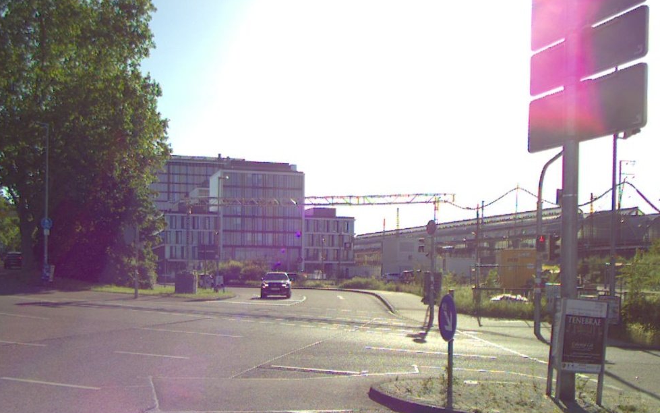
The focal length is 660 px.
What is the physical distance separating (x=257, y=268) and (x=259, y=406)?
7010cm

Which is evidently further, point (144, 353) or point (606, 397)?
point (144, 353)

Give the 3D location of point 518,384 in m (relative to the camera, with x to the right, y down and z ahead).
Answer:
(2.57, 2.36, 9.25)

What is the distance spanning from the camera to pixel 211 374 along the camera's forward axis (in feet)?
30.0

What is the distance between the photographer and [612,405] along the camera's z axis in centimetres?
827

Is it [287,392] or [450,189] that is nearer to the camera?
[287,392]

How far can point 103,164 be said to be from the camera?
39854 millimetres

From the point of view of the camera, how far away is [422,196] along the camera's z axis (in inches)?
1493

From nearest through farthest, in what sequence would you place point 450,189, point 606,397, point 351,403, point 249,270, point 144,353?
point 351,403 → point 606,397 → point 144,353 → point 450,189 → point 249,270

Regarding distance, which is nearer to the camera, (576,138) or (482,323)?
(576,138)

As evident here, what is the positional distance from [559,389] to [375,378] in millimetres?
2329

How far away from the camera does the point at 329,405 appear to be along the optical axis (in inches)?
299

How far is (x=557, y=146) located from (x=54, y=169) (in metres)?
35.4

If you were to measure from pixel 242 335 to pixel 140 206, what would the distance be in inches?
1248

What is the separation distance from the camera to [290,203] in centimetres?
3870

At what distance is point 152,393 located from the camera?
7441 millimetres

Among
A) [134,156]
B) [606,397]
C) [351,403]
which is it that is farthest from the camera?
[134,156]

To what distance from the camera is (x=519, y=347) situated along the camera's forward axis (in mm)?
16278

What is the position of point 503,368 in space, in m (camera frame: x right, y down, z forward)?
(3.01, 2.72, 11.75)

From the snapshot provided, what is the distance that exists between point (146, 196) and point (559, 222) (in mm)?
40737

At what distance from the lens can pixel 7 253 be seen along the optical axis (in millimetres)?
62727

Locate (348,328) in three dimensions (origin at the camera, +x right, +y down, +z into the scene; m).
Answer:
(0.50, 3.38, 19.01)

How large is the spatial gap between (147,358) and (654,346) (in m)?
15.3
